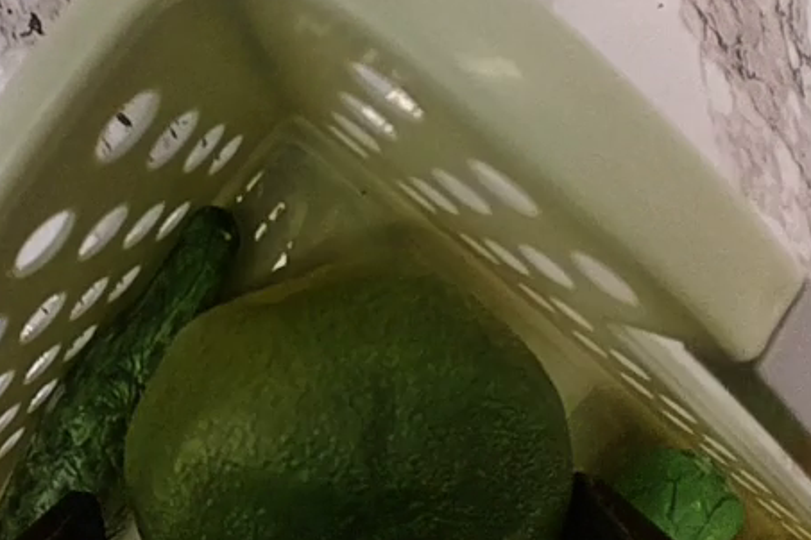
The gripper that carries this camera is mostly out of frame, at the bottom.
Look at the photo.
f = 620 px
Work out where to send the fingers, relative to themselves, to reach the long green vegetable @ (74, 453). Use cm.
Left: 4.7 cm, up: 0.2 cm, forward: 1.3 cm.
If the end effector should aim straight at the fruit @ (348, 465), what in-plane move is needed (cm)?
Right: 0.2 cm, up: 2.4 cm.
